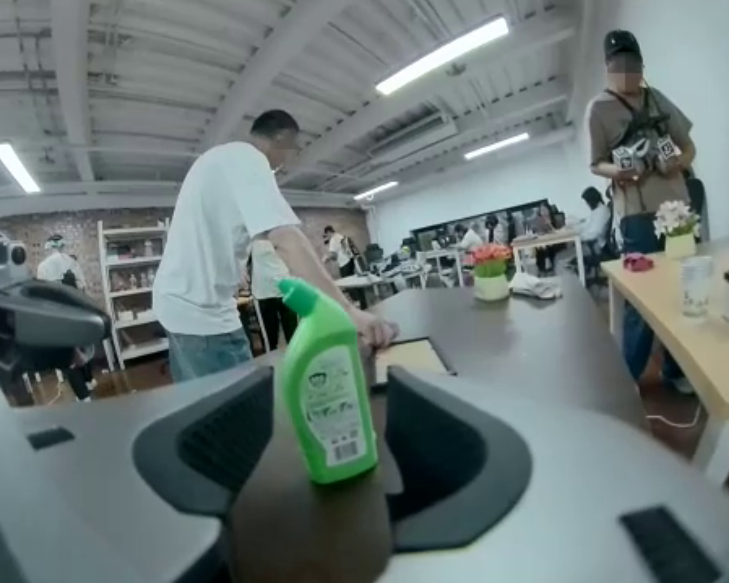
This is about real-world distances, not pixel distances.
A straight line from point column 335, row 190 to point column 151, row 202 would be 3.54 m long.
From where the picture was taken, point column 367, row 117 is about 2.78 m away.
Looking at point column 137, row 119 and point column 151, row 202, what sits nearer the lens is point column 137, row 119.
The estimated distance from point column 137, row 119 to point column 367, row 117 is 2.94 m.
Measured from the camera, point column 203, row 174 is 0.62 m away.
